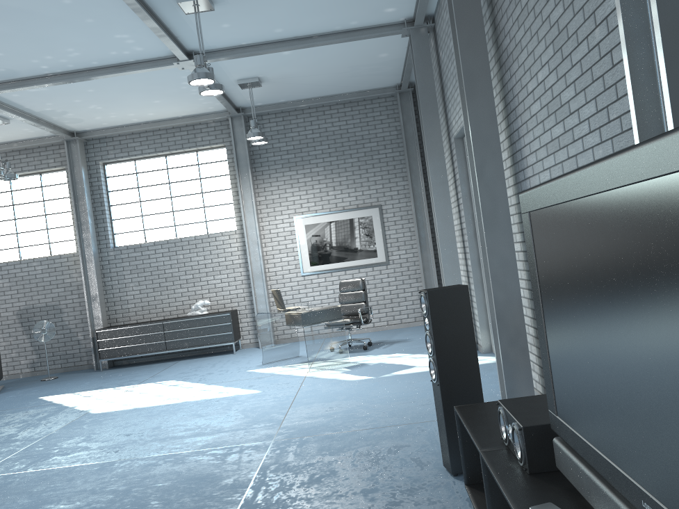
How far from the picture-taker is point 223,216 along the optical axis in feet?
35.1

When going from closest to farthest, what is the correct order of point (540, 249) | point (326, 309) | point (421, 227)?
1. point (540, 249)
2. point (326, 309)
3. point (421, 227)

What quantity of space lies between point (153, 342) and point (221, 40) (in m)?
5.09

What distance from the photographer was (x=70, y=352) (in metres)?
10.6

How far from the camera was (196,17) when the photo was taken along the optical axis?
6.07m

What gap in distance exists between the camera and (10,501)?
4054 millimetres

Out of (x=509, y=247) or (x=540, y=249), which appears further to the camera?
(x=509, y=247)

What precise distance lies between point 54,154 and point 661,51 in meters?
10.7

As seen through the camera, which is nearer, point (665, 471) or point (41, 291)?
point (665, 471)

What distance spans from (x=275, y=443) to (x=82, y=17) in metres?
4.56

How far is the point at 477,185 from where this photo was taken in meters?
4.46

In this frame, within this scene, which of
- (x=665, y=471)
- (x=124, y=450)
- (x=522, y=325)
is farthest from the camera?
(x=124, y=450)

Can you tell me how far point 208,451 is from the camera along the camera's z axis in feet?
15.0

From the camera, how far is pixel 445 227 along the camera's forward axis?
724 centimetres

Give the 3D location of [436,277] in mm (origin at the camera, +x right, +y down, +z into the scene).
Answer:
(1577, 380, 10050)

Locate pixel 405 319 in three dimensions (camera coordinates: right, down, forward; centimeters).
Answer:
(111, 109, 1037)

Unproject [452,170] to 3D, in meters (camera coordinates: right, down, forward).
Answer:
(1.37, -1.01, 7.43)

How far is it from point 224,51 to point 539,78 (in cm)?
481

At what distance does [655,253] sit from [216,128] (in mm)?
10041

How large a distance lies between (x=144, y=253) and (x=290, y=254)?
2507mm

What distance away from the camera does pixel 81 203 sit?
10.4m

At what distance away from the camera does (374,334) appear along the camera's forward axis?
33.1ft
